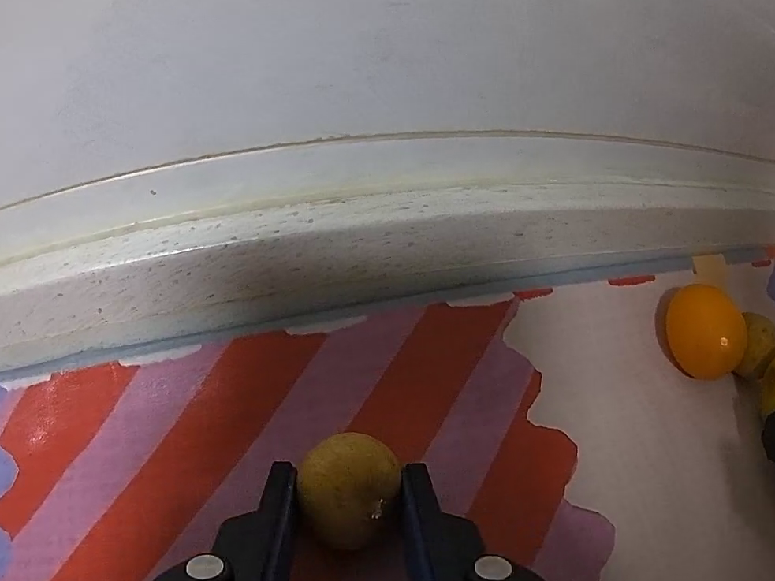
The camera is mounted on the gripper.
front-most of the small brownish-green fruit, the patterned mat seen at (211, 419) ... The small brownish-green fruit.
